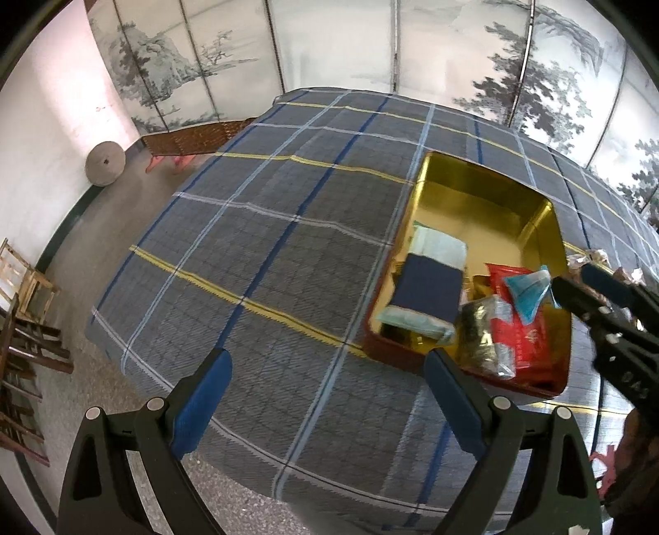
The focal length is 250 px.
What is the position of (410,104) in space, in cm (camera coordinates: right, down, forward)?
(17.9, -38.6, 44.0)

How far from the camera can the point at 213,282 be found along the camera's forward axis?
24.1 cm

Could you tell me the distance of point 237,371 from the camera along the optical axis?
19.4 centimetres

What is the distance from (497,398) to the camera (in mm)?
65

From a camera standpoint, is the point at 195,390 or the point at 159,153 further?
the point at 159,153

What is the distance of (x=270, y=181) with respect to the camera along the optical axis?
0.315m

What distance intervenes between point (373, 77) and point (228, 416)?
3.778 feet

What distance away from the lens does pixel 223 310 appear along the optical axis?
0.225 m

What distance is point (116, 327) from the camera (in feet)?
0.722

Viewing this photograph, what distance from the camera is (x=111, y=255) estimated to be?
118.6cm

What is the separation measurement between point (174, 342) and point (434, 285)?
0.785ft

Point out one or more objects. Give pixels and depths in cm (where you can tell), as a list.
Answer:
- checked cloth [268,255]: 25.2 cm
- round stone [105,163]
- dark clear bag [482,329]

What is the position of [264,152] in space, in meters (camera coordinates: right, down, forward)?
(-0.102, -0.203, 0.359)

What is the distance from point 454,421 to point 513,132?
2.076 ft

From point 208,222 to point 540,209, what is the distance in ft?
1.380

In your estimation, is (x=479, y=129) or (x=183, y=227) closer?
(x=183, y=227)

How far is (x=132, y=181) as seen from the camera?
5.305 feet

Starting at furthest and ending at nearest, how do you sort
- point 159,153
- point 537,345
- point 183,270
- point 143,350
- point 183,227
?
point 159,153, point 183,227, point 183,270, point 143,350, point 537,345
